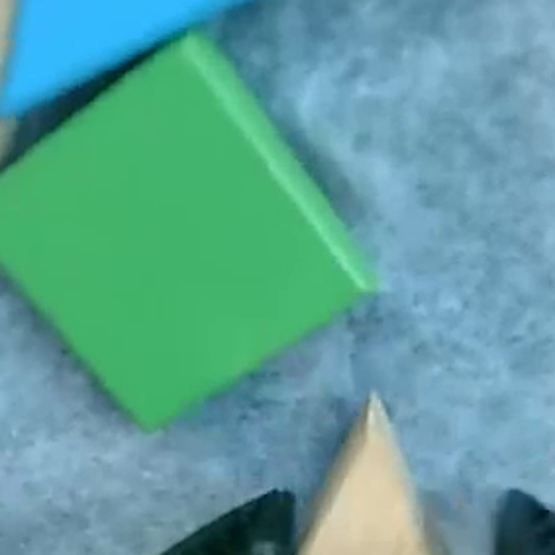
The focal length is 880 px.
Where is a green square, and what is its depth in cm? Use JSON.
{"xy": [165, 230], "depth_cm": 10.2}
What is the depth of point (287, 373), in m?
0.119
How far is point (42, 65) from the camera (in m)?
0.095
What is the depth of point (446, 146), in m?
0.106
